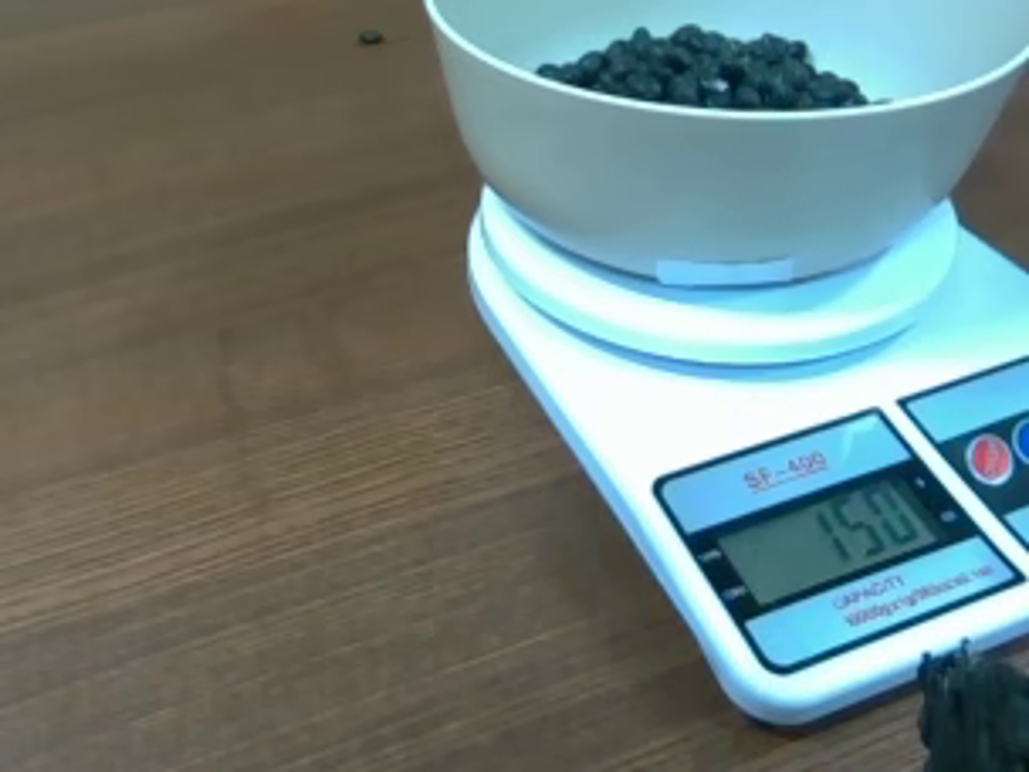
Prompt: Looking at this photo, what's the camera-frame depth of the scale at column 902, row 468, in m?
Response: 0.27 meters

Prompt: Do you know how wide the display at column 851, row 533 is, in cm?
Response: 2 centimeters

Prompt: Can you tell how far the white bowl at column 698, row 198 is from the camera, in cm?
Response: 26 centimeters

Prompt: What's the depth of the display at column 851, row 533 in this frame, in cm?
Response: 26 centimeters

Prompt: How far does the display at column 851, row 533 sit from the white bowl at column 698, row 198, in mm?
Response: 87 millimeters

